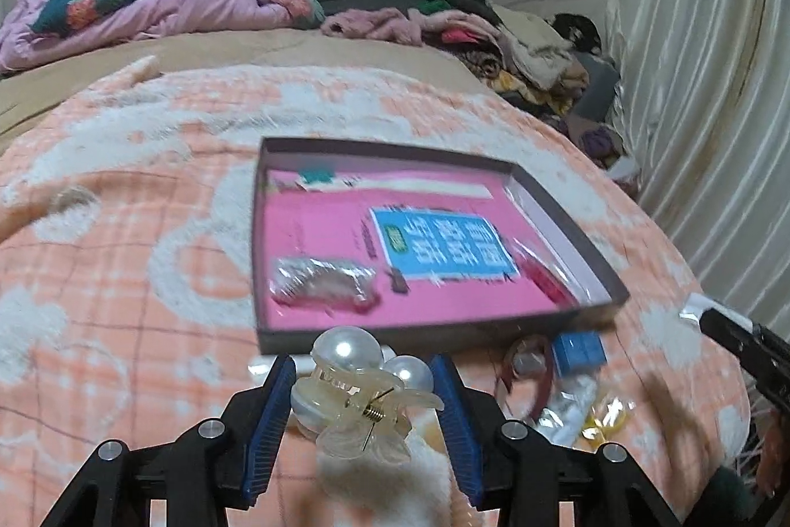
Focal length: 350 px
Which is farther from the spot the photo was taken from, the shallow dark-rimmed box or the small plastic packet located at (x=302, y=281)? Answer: shallow dark-rimmed box
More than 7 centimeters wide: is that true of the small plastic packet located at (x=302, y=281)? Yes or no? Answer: No
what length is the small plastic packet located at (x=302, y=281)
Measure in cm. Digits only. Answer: 6.7
